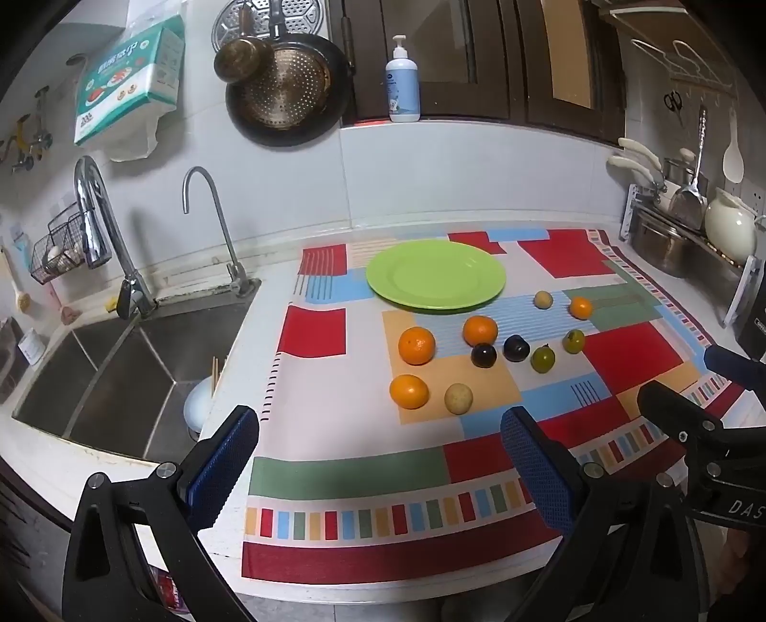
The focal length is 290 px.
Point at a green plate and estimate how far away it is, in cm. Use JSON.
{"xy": [443, 275], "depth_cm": 45.8}
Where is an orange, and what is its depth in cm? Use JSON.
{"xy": [416, 342], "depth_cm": 30.3}
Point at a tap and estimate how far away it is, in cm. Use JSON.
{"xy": [137, 296], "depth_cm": 46.8}
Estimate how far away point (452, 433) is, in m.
0.247
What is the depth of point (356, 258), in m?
0.538
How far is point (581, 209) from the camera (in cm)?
55.3
